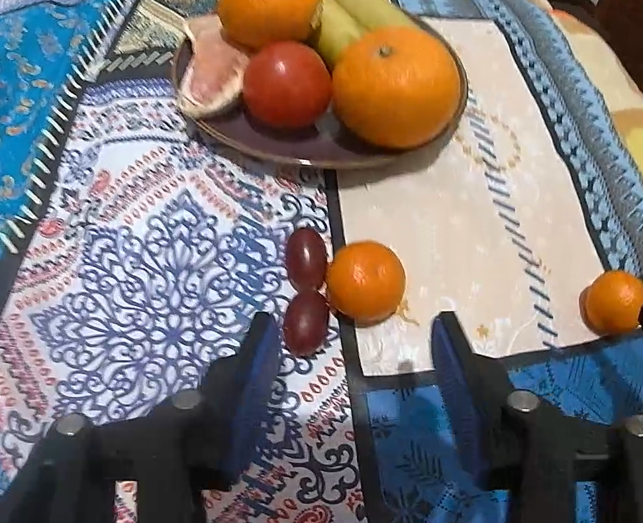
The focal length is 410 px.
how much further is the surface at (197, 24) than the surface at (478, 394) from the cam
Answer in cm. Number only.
14.9

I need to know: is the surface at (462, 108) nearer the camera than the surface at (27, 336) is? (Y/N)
N

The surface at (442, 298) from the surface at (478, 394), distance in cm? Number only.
11.1

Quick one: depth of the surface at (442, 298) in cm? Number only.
18.5

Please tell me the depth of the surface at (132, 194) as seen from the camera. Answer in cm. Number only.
19.3

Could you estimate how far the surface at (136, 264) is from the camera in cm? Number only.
18.2

